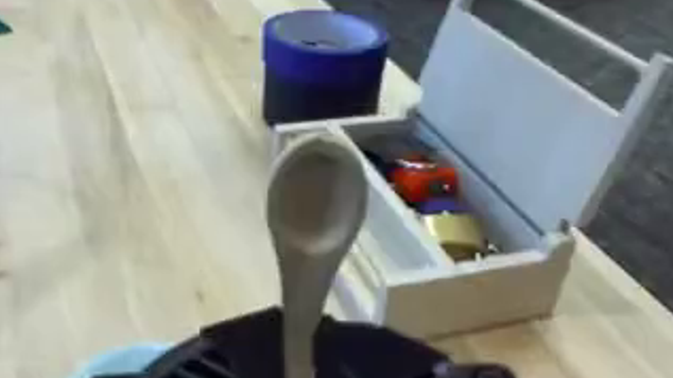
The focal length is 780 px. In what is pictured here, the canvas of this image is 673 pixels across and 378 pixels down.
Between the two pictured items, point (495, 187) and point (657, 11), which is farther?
point (657, 11)

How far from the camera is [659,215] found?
7.573 ft

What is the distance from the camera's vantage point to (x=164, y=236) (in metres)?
0.475

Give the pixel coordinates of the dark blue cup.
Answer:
(321, 66)

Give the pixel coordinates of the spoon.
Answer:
[311,230]

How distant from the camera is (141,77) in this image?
0.681 metres

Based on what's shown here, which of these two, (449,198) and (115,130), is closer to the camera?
(449,198)

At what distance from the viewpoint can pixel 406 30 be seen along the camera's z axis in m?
3.486

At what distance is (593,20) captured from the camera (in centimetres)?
382.3

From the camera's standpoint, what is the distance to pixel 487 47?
49.0 centimetres

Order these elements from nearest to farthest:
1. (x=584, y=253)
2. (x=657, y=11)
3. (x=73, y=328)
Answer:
(x=73, y=328), (x=584, y=253), (x=657, y=11)

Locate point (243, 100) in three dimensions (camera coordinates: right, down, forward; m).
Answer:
(-0.079, -0.074, 0.657)

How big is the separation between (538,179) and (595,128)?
4.7 cm

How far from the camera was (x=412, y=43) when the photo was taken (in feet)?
11.043

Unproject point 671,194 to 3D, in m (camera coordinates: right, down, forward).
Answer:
(1.013, 0.020, 2.417)

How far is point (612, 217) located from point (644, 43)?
5.358 feet

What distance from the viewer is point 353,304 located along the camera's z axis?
1.393 feet

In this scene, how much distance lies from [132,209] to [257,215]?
8.1 cm
